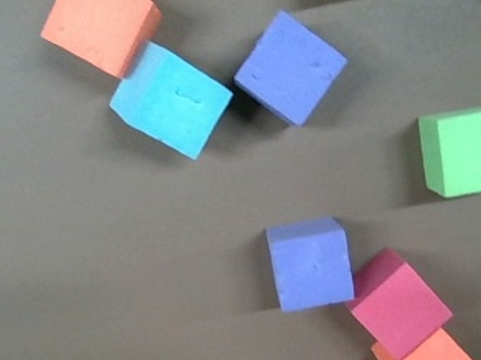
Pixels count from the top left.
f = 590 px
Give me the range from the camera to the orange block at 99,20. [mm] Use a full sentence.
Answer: The orange block at 99,20 has a depth from the camera of 420 mm.
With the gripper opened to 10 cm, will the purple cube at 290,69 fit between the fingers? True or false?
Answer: true
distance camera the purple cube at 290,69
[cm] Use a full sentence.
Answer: In camera coordinates, the purple cube at 290,69 has a depth of 42.6 cm.
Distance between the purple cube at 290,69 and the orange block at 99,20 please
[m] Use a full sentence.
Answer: The vector from the purple cube at 290,69 to the orange block at 99,20 has a length of 0.141 m.
